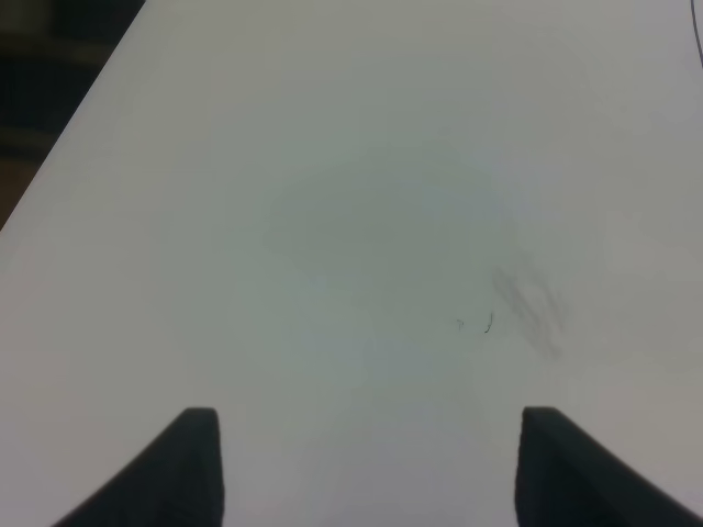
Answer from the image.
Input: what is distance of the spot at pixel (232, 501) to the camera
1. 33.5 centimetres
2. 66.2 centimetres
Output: 1.
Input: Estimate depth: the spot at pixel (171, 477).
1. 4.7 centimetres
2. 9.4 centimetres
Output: 2.
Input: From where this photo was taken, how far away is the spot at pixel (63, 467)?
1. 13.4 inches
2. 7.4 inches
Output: 1.
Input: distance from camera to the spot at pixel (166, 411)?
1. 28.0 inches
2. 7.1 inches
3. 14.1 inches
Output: 3.
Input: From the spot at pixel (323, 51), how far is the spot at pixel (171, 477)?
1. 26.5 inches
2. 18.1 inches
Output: 2.
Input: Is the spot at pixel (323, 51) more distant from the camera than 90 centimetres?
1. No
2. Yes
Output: 1.
